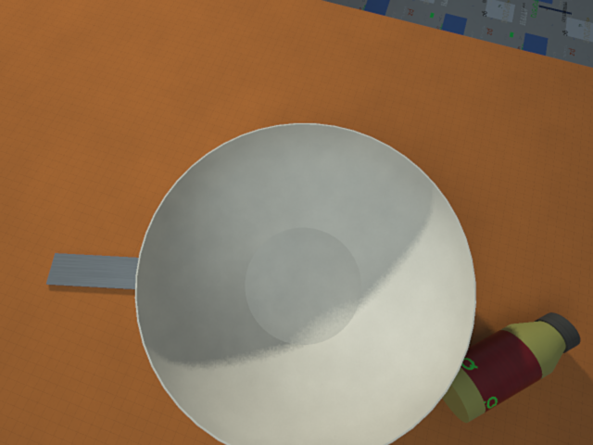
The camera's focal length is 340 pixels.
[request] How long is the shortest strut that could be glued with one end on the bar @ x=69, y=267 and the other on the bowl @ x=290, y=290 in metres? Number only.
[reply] 0.039
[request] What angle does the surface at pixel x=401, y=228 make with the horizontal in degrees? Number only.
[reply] 43
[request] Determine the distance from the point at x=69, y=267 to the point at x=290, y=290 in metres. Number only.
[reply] 0.210
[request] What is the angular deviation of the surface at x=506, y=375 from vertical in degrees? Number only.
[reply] 87
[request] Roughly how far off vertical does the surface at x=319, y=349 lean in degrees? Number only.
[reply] 62
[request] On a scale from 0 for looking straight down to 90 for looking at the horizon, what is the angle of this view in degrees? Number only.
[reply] 19
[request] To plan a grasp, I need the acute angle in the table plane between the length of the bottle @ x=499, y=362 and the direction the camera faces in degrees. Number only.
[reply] 64
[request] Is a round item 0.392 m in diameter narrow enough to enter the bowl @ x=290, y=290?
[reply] No.
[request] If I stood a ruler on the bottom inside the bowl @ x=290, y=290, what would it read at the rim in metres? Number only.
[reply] 0.078
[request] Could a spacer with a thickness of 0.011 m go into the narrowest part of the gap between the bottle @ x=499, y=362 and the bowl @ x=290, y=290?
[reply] Yes.
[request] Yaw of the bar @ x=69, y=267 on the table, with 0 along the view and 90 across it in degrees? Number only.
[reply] 87
